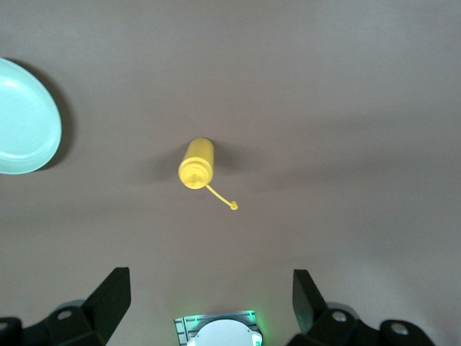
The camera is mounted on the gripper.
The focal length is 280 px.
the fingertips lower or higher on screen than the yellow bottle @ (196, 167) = Lower
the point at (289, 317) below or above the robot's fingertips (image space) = Below
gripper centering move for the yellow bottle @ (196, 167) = Left: 0.036 meters, up: 0.043 meters
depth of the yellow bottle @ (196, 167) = 0.379 meters
